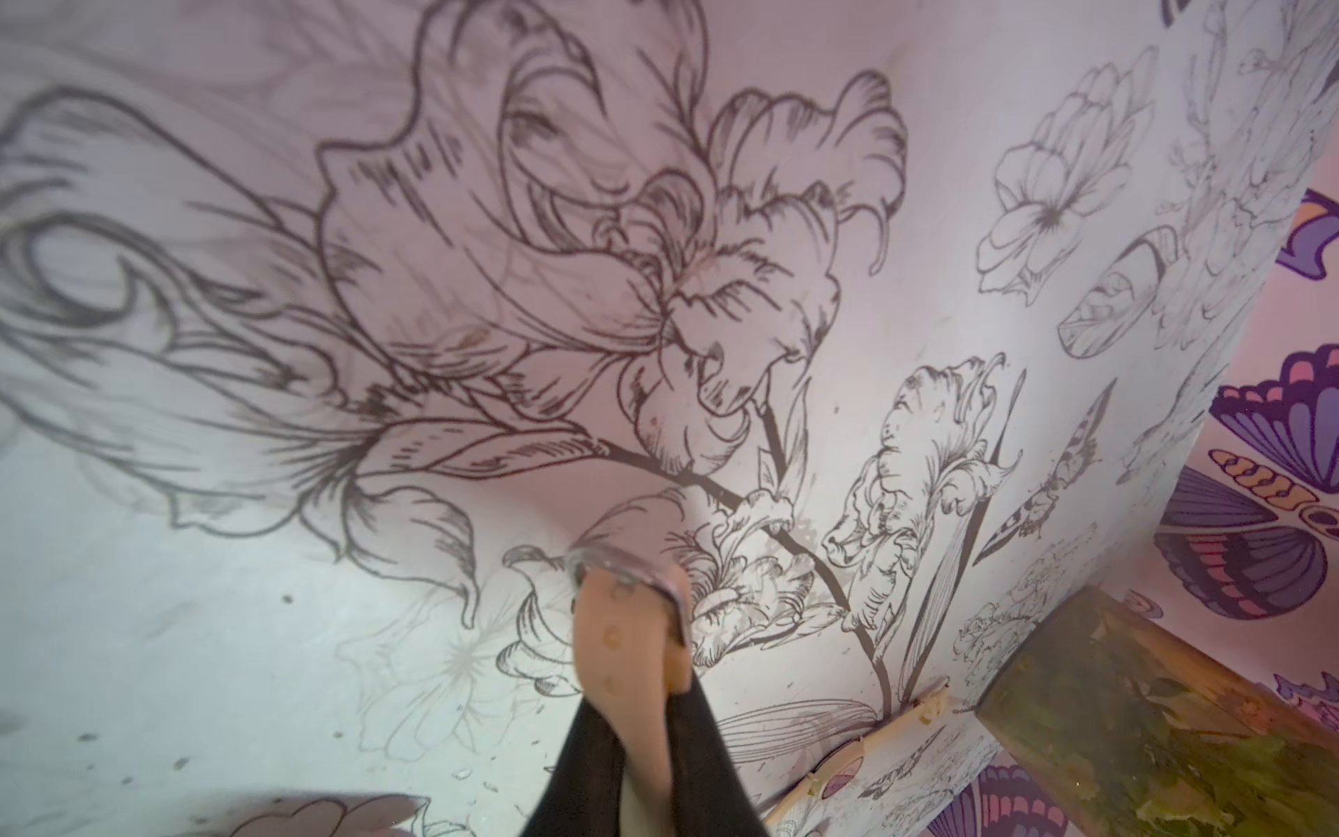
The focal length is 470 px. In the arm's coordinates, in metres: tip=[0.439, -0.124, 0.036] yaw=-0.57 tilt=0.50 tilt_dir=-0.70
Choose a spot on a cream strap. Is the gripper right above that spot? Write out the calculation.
Cream strap: pixel (637, 653)
Spot straight below the gripper: (601, 588)
Error right in the image ~ -0.007 m (as if seen from straight overhead; perspective puts the point's pixel right of the landing spot)
Error up in the image ~ 0.024 m (as if seen from straight overhead; perspective puts the point's pixel below the landing spot)
Image right, in the arm's axes = (cos(yaw), sin(yaw)) = (cos(-0.57), sin(-0.57)) = (0.842, -0.540)
Image up, in the arm's axes = (-sin(yaw), cos(yaw)) = (0.540, 0.842)
Move = error right * image right + error up * image up = -0.007 * (0.842, -0.540) + 0.024 * (0.540, 0.842) = (0.007, 0.024) m
Goal = tip + move = (0.439, -0.124) + (0.007, 0.024) = (0.446, -0.100) m
Length of the move = sqrt(0.007**2 + 0.024**2) = 0.025 m
Lined up (within 0.02 m)? 0.025 >= 0.02, so no
